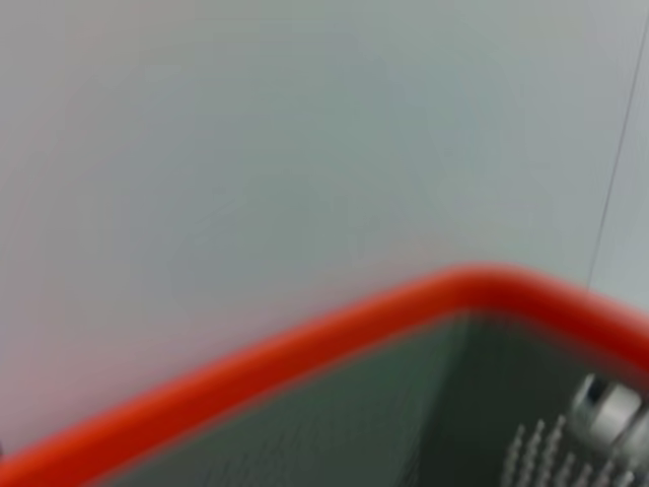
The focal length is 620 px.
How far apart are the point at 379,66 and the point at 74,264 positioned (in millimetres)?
152

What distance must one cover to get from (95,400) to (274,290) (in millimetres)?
91

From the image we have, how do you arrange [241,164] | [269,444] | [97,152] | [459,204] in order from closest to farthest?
1. [97,152]
2. [241,164]
3. [269,444]
4. [459,204]

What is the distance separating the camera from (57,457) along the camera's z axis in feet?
0.786

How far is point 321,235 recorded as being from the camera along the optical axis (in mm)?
296

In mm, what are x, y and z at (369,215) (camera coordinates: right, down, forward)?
(26, -16, 308)

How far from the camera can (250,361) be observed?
0.278 m

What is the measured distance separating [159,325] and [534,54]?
0.774 ft

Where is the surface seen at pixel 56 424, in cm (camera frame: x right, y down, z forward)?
(-10.9, 7.4, 26.0)

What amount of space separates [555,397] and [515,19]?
0.200m

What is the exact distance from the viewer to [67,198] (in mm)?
224

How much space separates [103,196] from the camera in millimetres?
231

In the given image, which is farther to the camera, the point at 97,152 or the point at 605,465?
the point at 605,465

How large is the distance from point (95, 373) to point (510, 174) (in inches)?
9.69

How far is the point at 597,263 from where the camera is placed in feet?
1.526

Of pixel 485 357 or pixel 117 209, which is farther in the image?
pixel 485 357

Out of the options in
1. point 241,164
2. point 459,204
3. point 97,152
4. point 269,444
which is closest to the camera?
point 97,152

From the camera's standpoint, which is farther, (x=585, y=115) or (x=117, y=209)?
(x=585, y=115)

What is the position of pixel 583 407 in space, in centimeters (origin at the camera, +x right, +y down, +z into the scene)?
(14.1, 8.5, 33.0)

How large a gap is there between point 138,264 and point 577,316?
0.217 metres

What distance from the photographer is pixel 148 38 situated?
215mm

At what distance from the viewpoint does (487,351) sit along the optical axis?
0.353 meters

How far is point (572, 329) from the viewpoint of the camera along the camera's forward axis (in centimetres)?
32.1
